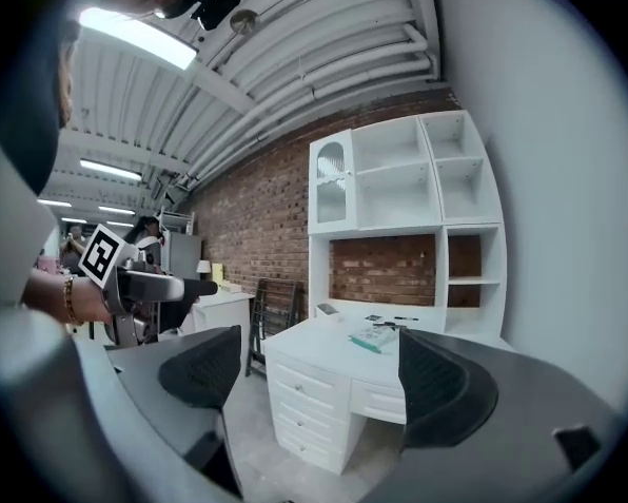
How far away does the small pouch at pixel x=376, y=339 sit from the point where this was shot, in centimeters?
55.9 centimeters.
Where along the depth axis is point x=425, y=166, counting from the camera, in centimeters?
64.2 centimeters.
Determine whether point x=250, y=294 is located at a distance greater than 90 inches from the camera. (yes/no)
No.
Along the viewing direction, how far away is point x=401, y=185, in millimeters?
872 millimeters.
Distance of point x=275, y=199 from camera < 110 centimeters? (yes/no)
No.
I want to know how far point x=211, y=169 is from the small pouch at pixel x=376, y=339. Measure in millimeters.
2826 millimeters.
